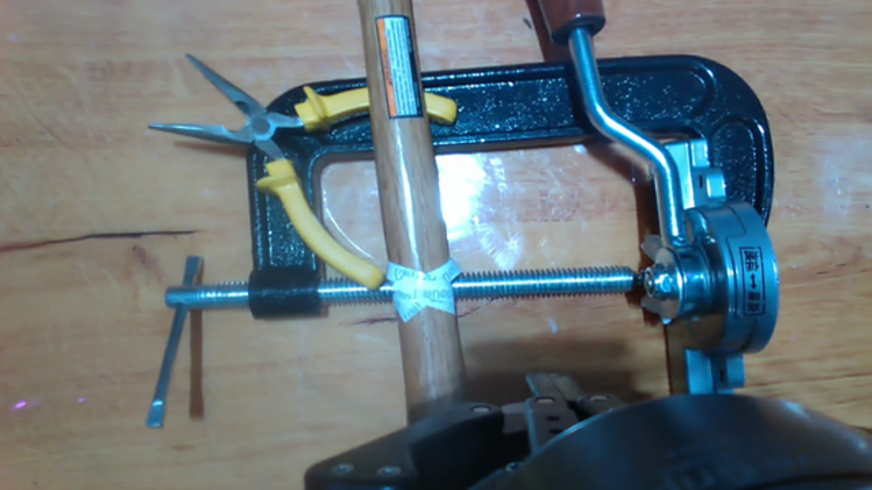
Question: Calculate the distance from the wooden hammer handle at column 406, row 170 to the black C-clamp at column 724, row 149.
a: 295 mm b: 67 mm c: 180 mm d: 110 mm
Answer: c

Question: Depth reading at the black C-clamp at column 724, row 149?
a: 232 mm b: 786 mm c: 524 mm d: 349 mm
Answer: d

